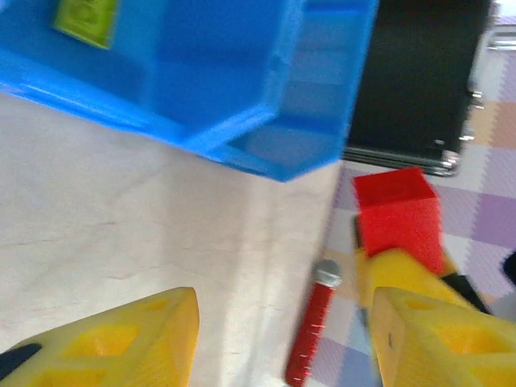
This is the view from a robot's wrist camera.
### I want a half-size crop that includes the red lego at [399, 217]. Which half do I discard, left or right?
left

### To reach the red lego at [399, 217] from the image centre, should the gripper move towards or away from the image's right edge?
towards

